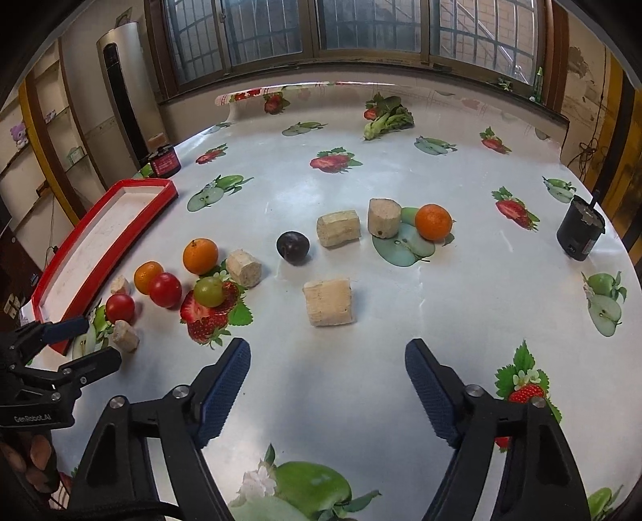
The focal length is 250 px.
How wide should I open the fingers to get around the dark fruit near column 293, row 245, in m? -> I'd put it at 0.029 m.
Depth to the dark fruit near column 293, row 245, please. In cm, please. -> Roughly 20.1 cm from the viewpoint.
